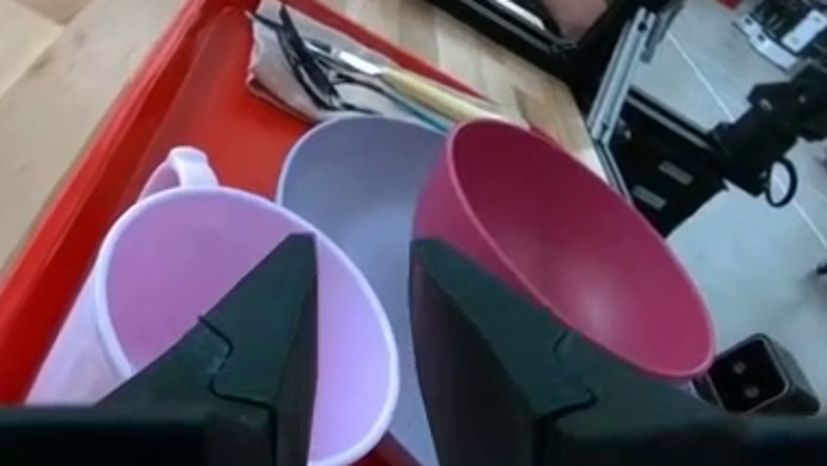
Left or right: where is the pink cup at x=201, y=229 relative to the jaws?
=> The answer is left.
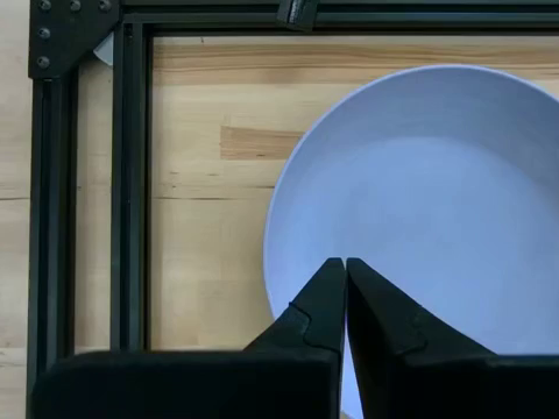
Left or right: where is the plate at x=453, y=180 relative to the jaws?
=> The answer is right.
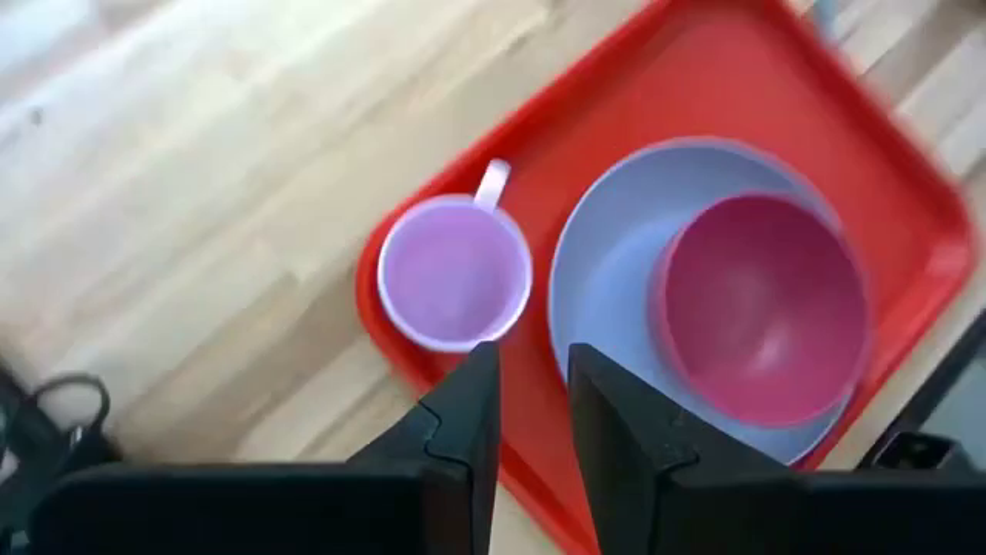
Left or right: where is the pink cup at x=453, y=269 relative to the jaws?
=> The answer is left.
